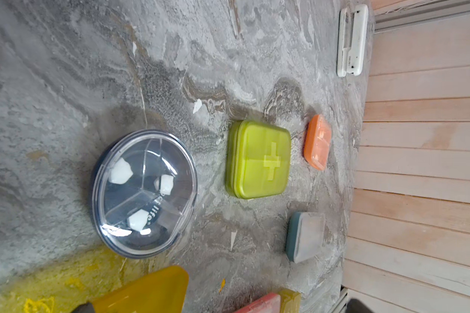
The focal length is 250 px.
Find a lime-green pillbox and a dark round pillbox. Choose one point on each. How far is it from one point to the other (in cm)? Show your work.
Lime-green pillbox: pixel (258, 158), depth ≈ 23.9 cm
Dark round pillbox: pixel (144, 193), depth ≈ 16.1 cm
Offset in the image plane ≈ 8.7 cm
Depth offset = 23.9 − 16.1 = 7.8 cm
Straight-line distance = √(offset in the image plane² + depth offset²) = √(8.7² + 7.8²) = 11.7 cm
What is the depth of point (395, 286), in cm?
69.1
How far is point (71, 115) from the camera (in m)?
0.13
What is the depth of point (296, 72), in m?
0.34
